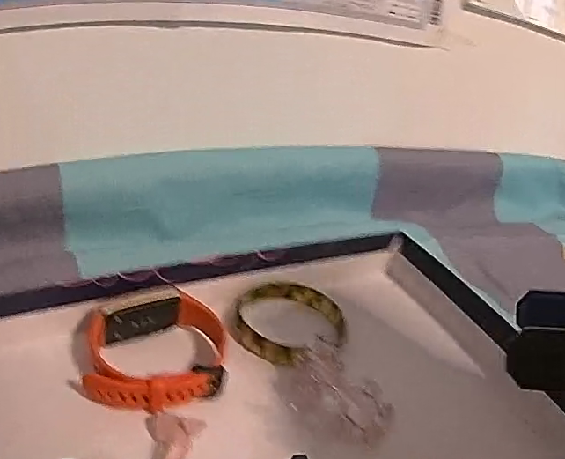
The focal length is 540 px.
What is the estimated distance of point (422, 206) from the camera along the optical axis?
0.489m

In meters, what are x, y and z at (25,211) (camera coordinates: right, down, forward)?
(-0.164, -0.016, 0.322)

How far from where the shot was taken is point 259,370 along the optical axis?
0.257m

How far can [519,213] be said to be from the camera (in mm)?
563

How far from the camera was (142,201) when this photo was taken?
1.181ft

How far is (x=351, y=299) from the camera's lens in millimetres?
327

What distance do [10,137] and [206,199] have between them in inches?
5.63

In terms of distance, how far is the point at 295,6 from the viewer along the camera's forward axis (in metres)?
0.374

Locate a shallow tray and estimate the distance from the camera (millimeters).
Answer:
(36, 313), 242 millimeters

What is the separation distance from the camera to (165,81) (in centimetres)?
35.5

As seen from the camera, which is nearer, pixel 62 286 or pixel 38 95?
pixel 62 286

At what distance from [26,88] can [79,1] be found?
6.5cm

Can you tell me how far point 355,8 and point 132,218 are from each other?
233 mm

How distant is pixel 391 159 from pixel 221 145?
0.152 metres

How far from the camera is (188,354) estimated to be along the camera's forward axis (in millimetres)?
257

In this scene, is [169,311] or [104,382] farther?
[169,311]

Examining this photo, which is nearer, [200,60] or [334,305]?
[334,305]

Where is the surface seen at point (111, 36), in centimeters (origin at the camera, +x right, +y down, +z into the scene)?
(-10.3, -12.8, 32.2)
